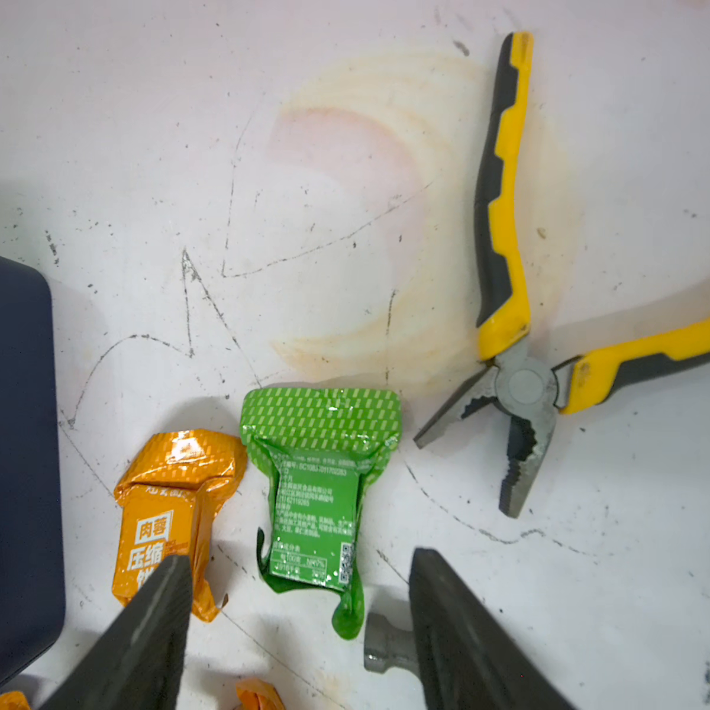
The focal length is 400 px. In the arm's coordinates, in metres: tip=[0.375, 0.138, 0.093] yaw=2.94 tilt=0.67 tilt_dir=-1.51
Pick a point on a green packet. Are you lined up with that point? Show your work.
Green packet: pixel (320, 437)
Going straight down, the gripper lands at: (329, 520)
Error right in the image ≈ -0.005 m
Error up in the image ≈ 0.029 m
Image right, in the arm's axes = (cos(yaw), sin(yaw)) = (cos(2.94), sin(2.94)) = (-0.980, 0.200)
Image up, in the arm's axes = (-sin(yaw), cos(yaw)) = (-0.200, -0.980)
Move = error right × image right + error up × image up = -0.005 × (-0.980, 0.200) + 0.029 × (-0.200, -0.980) = (-0.001, -0.029) m
New position = tip + move = (0.375, 0.138) + (-0.001, -0.029) = (0.374, 0.109) m
Distance to move = √((-0.001)² + (-0.029)²) = 0.029 m
Lined up (within 0.02 m)? 0.029 ≥ 0.02, so no
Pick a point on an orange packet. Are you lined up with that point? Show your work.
Orange packet: pixel (181, 479)
Going straight down, the gripper lands at: (329, 520)
Error right in the image ≈ -0.064 m
Error up in the image ≈ 0.012 m
Image right, in the arm's axes = (cos(yaw), sin(yaw)) = (cos(2.94), sin(2.94)) = (-0.980, 0.200)
Image up, in the arm's axes = (-sin(yaw), cos(yaw)) = (-0.200, -0.980)
Move = error right × image right + error up × image up = -0.064 × (-0.980, 0.200) + 0.012 × (-0.200, -0.980) = (0.060, -0.025) m
New position = tip + move = (0.375, 0.138) + (0.060, -0.025) = (0.435, 0.113) m
Distance to move = √(0.060² + (-0.025)²) = 0.065 m
Lined up (within 0.02 m)? 0.065 ≥ 0.02, so no
